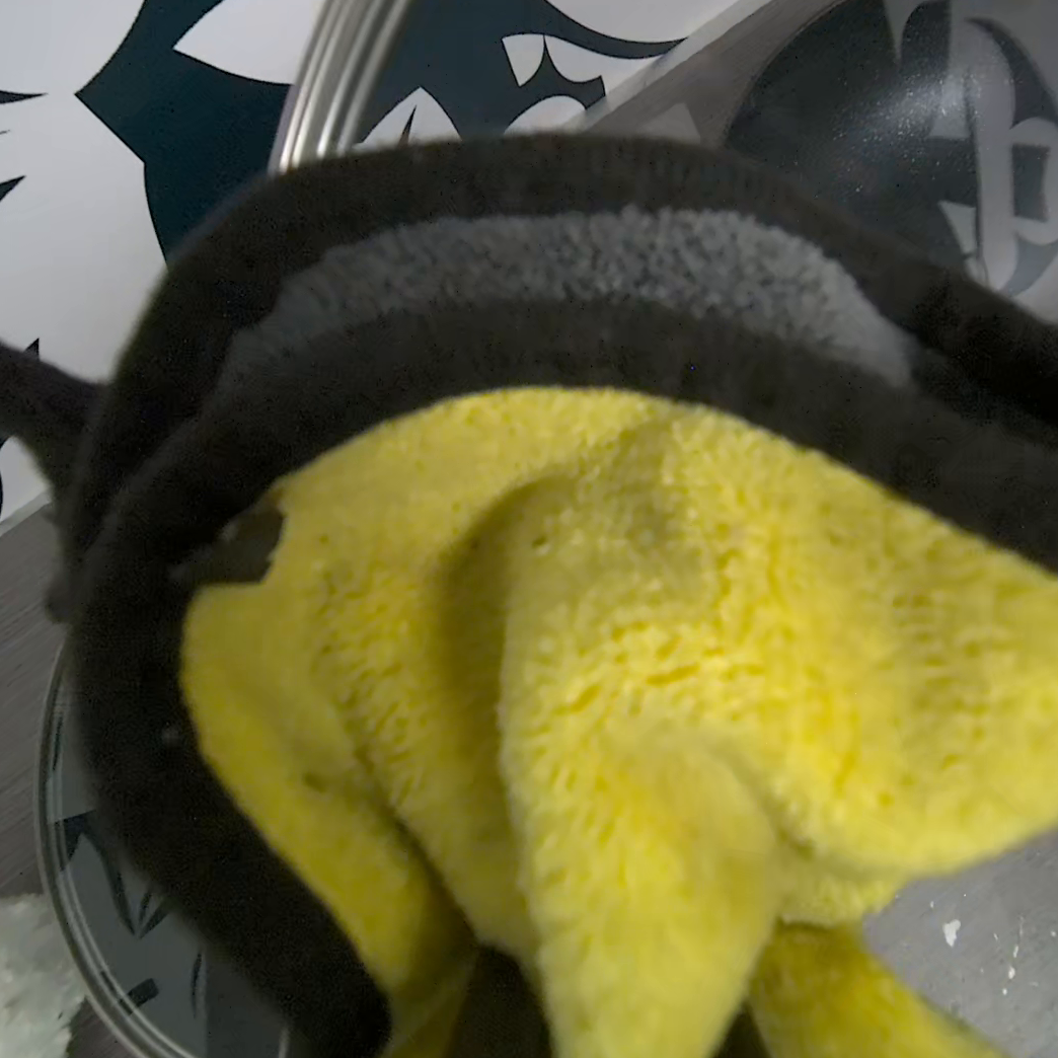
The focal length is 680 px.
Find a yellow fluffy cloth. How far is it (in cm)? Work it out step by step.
Pixel: (614, 690)
Edges: (724, 1035), (733, 418)
Span in the image = √((733 - 724)² + (1035 - 418)²) = 617 px
True span ≈ 5.2 cm
Distance = focal length · true span / span in the image = 680 · 5.2 / 617 = 5.7 cm
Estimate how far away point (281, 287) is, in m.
0.068
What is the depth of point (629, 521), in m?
0.060
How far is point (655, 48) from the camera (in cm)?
53.0
